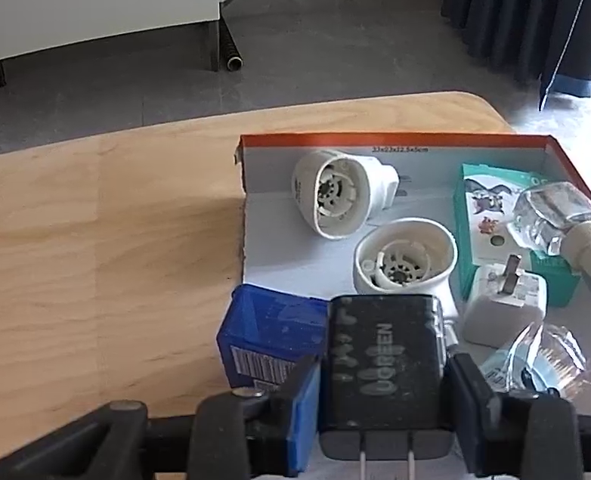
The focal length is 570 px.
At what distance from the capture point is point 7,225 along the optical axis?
0.39 metres

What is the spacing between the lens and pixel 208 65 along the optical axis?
1397 mm

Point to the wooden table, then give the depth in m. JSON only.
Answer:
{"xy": [11, 253], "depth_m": 0.366}

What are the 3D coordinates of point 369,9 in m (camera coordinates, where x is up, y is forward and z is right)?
(0.729, 1.668, 0.215)

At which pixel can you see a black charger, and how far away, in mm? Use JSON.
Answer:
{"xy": [385, 366], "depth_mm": 139}

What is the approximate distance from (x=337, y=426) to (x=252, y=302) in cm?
13.0

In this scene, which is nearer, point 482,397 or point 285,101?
point 482,397

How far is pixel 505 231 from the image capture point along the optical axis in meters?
0.32

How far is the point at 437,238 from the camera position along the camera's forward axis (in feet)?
0.94

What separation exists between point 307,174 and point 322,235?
38 mm

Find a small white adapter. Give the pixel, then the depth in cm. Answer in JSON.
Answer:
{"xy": [506, 310], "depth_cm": 27.2}

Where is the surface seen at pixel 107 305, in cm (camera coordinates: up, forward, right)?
(-4.0, 33.2, -11.6)

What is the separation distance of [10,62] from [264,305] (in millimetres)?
1564

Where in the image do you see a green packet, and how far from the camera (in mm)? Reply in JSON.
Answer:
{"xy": [491, 208], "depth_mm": 339}

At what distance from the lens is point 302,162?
1.173ft

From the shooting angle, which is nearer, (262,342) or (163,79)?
(262,342)

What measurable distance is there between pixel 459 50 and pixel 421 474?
1439mm

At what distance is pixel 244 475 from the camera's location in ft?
0.25

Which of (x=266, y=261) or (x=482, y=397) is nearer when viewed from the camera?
(x=482, y=397)

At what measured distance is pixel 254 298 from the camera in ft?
0.84

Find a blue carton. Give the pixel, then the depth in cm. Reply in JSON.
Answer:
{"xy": [268, 340], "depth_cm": 24.2}

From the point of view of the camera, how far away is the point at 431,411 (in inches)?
5.01

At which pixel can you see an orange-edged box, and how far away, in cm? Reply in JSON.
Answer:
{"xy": [570, 170], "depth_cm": 35.3}
